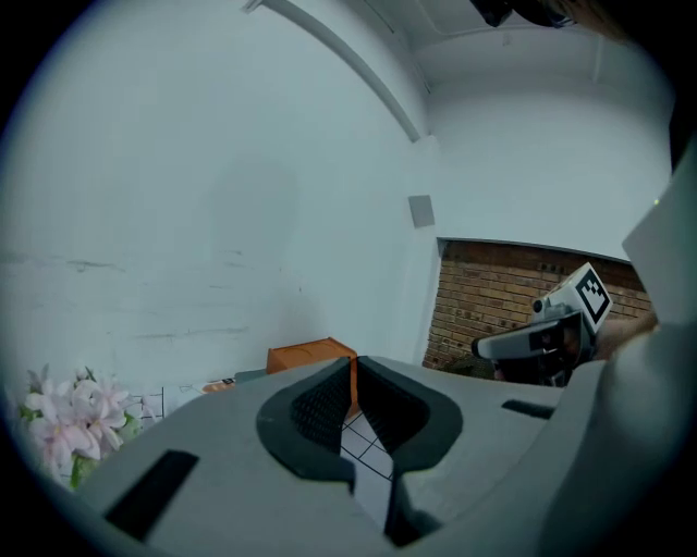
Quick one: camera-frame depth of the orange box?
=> 39.8 cm.
